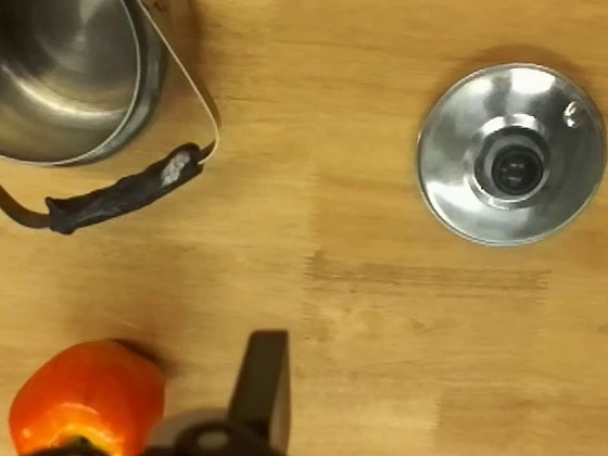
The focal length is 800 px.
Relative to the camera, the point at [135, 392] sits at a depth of 16.8 inches.
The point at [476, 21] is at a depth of 15.1 inches.
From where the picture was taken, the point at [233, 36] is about 15.8 inches away.
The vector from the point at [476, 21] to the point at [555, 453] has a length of 10.6 inches.
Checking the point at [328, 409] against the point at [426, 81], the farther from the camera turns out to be the point at [328, 409].
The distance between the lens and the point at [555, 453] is 19.0 inches.
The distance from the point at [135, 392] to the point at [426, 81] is 8.7 inches.
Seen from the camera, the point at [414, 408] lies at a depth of 18.9 inches.
